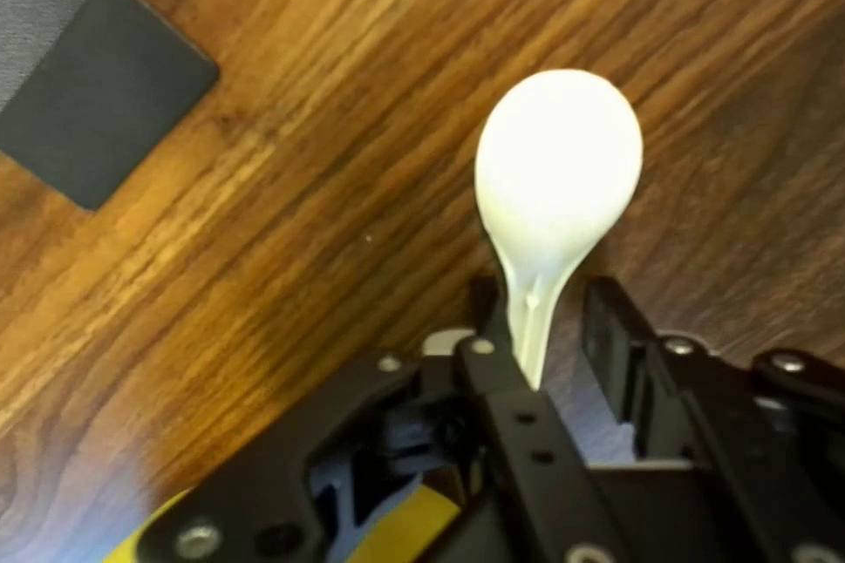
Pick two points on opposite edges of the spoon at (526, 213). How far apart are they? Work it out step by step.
Physical size ≈ 3.1 cm
Endpoints: (474, 188), (595, 246)
Apparent size = √((595 - 474)² + (246 - 188)²) = 134 px
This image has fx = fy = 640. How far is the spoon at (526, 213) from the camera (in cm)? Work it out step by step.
Depth = focal length · physical size / apparent size = 640 · 3.1 / 134 = 14.8 cm
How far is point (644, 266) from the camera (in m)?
0.17
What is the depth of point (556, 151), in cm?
14.0
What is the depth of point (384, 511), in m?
0.12
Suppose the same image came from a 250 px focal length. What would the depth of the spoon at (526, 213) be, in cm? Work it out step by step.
Depth = focal length · physical size / apparent size = 250 · 3.1 / 134 = 5.8 cm
